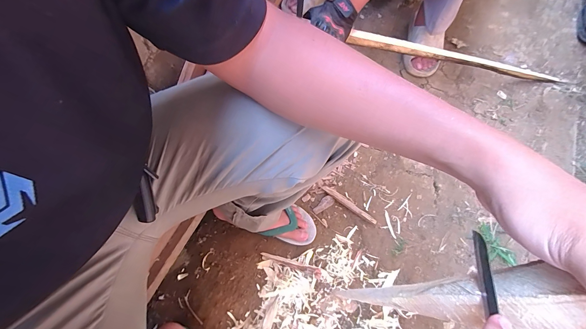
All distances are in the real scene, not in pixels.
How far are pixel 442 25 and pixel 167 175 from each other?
0.840 m

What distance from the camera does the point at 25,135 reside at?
0.179 metres

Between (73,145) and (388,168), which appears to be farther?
(388,168)

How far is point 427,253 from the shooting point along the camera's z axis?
73.2 cm

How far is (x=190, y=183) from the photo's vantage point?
1.297 feet

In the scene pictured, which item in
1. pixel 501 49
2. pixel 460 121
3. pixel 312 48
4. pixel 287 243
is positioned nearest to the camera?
pixel 460 121

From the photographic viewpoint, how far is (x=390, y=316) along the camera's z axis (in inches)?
24.76

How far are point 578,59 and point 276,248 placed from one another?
1.256m

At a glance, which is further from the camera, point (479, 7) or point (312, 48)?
point (479, 7)

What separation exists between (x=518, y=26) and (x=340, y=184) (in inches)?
37.15

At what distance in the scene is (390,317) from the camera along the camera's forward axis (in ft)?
2.051

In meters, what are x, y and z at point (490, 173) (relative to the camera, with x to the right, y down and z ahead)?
(0.136, 0.006, 0.189)

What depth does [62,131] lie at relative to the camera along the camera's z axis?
0.647 ft

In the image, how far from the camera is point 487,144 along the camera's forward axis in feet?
0.634

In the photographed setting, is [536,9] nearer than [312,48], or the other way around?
[312,48]

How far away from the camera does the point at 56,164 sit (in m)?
0.201

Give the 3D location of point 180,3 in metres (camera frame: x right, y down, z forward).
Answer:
(-0.087, -0.124, 0.212)

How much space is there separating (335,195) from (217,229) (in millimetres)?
327

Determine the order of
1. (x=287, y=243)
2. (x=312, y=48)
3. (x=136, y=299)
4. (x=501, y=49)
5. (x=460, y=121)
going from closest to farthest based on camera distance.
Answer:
(x=460, y=121) → (x=312, y=48) → (x=136, y=299) → (x=287, y=243) → (x=501, y=49)

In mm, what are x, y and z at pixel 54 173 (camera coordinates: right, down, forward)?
(-175, 7, 201)

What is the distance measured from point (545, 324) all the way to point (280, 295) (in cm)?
52.8

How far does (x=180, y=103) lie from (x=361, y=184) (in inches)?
22.43

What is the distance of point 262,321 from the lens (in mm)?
603
